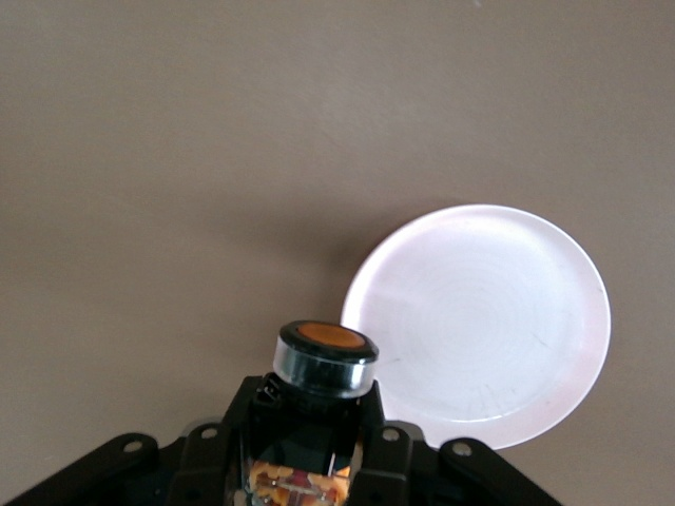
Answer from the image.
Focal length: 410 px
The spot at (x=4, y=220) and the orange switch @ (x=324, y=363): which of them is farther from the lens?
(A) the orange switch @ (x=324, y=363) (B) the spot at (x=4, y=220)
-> B
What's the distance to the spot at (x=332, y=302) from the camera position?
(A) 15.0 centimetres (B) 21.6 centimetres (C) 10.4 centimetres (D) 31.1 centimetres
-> D
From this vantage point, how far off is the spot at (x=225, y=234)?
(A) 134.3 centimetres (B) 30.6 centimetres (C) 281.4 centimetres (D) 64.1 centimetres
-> B
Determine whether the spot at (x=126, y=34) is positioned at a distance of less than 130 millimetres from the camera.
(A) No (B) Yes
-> A
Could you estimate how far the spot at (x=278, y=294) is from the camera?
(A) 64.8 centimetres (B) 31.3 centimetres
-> B
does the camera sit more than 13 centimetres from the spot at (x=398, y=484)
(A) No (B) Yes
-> A
